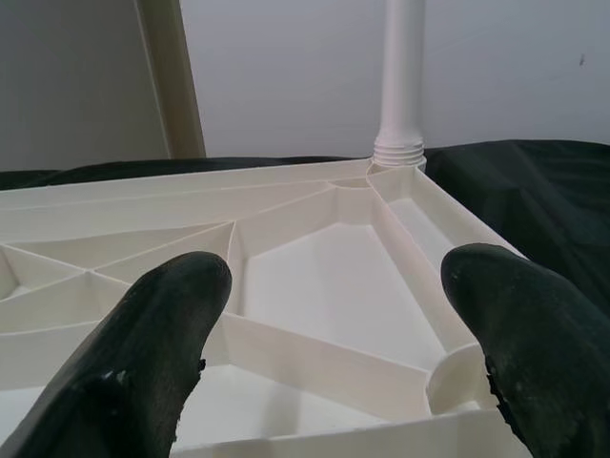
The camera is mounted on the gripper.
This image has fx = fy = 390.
Is the distance from the camera to the spot at 276,270 greater than the distance to the spot at 315,118?
Nope.
Who's closer to the camera, the spot at 239,76 or the spot at 49,272?
The spot at 49,272.
From the camera, how far is the spot at 574,244?
About 23.9 cm.
